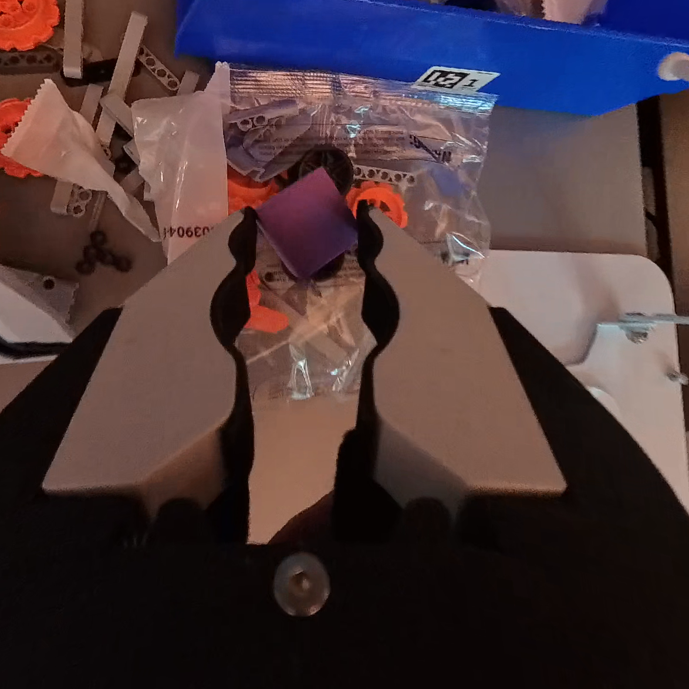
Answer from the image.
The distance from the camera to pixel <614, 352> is thirteen inches.
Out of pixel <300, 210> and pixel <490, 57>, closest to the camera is pixel <300, 210>.
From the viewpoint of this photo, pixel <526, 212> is twelve inches away.
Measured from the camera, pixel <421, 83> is ten inches away.
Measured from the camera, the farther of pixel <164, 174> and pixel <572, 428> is pixel <164, 174>.
